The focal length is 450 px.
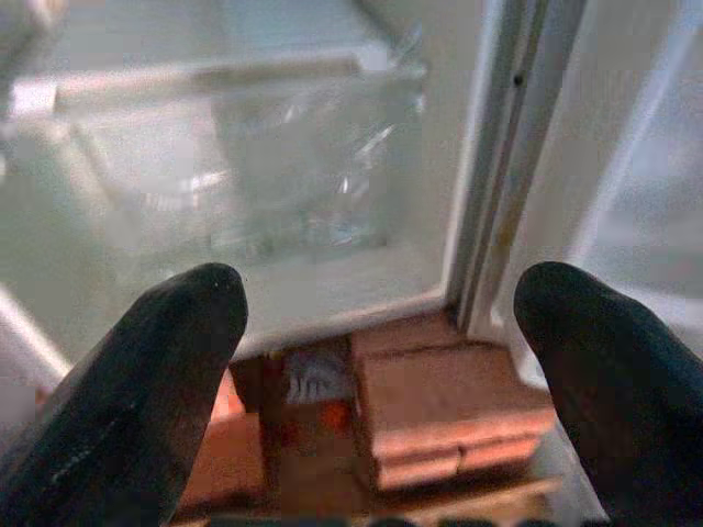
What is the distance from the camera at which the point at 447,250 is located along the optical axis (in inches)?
18.47

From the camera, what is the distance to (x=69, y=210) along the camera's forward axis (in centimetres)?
45.1

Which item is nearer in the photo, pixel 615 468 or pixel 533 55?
pixel 615 468

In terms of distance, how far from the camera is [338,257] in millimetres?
539

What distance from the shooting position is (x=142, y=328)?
0.222ft

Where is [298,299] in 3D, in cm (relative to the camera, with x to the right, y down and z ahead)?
(-6.3, 3.9, 50.1)

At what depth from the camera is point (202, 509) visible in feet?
1.727

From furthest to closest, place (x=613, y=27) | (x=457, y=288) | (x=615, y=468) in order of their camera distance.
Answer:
(x=457, y=288), (x=613, y=27), (x=615, y=468)

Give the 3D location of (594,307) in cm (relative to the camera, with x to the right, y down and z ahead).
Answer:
(4.2, 0.8, 7.8)

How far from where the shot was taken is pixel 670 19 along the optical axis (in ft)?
0.629

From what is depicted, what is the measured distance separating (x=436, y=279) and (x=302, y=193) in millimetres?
176

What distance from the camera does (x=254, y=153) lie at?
437 millimetres

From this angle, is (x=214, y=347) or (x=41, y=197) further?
(x=41, y=197)

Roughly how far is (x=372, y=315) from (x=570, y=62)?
31.2cm

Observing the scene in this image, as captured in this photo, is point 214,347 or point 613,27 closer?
point 214,347

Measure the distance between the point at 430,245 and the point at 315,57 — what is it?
0.230m

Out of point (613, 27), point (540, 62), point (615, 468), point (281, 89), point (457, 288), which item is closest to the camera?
point (615, 468)

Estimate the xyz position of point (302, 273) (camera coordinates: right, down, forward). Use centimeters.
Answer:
(-6.1, 1.2, 52.4)

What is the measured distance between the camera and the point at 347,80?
0.392 metres

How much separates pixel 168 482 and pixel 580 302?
76 millimetres

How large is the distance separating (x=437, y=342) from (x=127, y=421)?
483mm

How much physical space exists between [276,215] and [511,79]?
10.89 inches

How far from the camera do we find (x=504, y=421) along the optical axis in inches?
18.40
